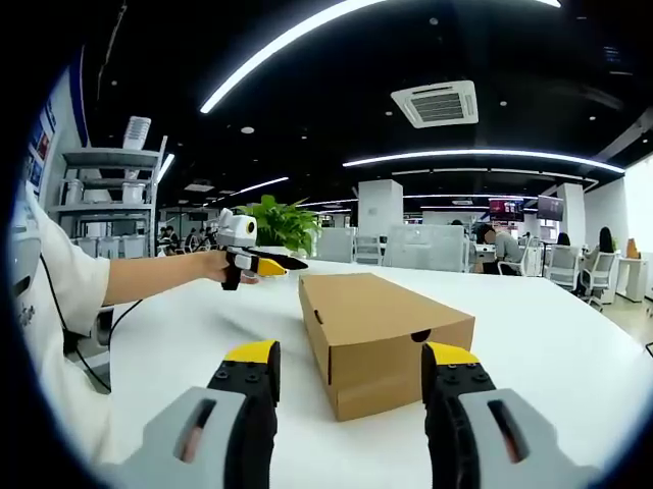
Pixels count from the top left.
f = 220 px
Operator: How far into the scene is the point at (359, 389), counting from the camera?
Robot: Approx. 16.0 cm
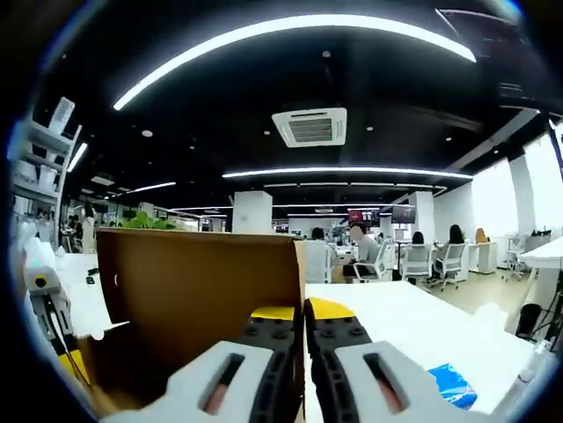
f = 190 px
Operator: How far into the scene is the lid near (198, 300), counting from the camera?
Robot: Approx. 12.7 cm
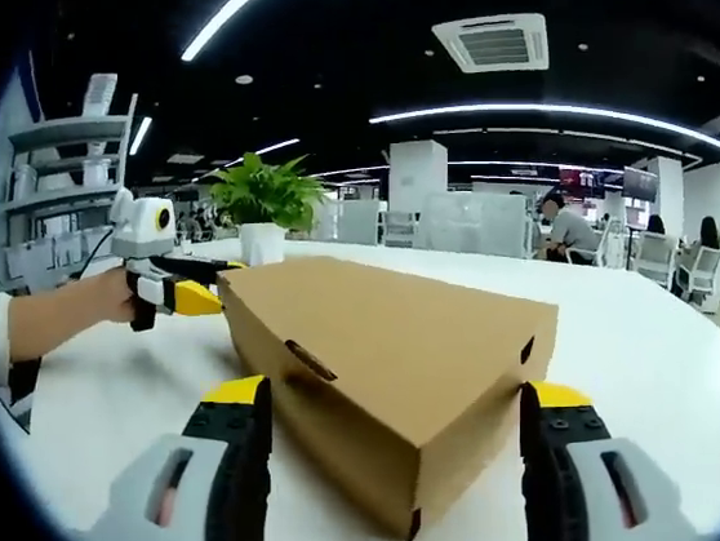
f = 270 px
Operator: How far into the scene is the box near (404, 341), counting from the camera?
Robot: Approx. 11.7 cm
